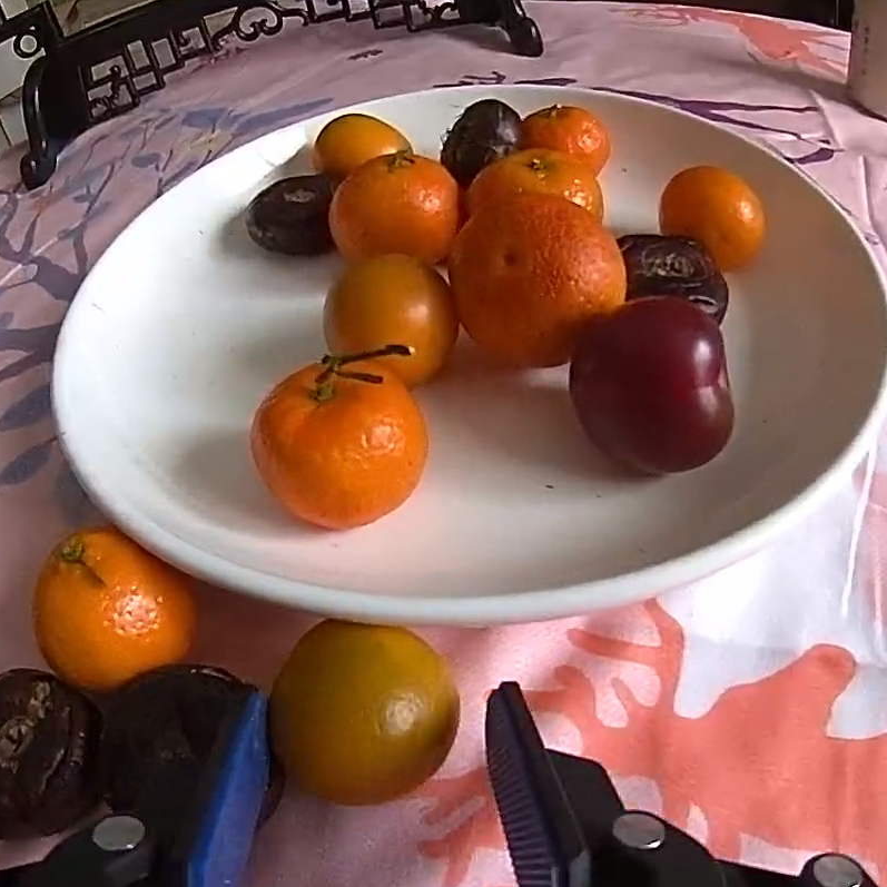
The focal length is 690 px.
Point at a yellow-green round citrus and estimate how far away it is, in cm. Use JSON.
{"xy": [363, 710], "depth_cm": 11.5}
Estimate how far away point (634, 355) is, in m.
0.137
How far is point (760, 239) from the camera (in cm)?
18.1
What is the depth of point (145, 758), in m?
0.126
